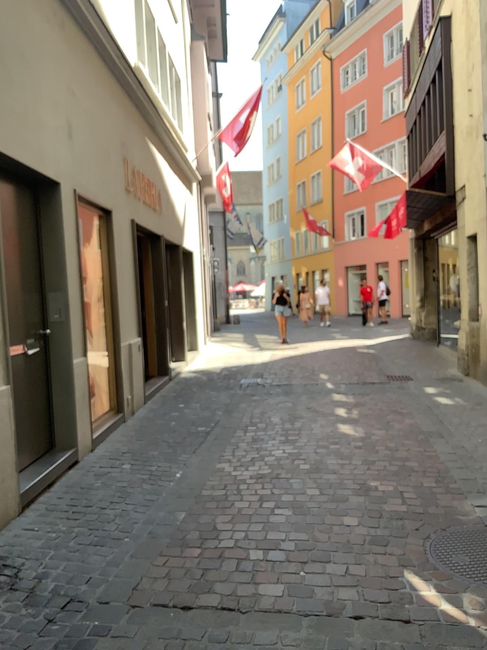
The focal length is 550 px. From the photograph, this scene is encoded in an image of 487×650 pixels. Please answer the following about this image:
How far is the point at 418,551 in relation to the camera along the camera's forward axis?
2.89 metres

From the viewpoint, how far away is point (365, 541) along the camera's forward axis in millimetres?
3006

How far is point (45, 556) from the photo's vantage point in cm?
297

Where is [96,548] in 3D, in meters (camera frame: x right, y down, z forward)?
(-0.82, 1.25, 3.06)

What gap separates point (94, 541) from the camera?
315 cm

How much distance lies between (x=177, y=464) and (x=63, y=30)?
3817 millimetres

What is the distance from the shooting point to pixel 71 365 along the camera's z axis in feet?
15.1

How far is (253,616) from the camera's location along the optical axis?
92.4 inches

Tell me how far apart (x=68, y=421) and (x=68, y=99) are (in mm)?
2770

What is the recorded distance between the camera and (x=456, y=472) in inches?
161

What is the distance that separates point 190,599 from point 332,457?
7.30 feet

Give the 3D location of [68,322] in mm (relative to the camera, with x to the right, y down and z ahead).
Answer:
(-1460, -5, 4555)

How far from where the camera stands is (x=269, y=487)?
152 inches

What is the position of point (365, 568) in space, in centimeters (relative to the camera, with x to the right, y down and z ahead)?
(60, 121, 271)

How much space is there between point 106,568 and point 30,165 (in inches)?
107

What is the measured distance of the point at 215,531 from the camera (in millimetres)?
3201

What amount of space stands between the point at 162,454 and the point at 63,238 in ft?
6.57
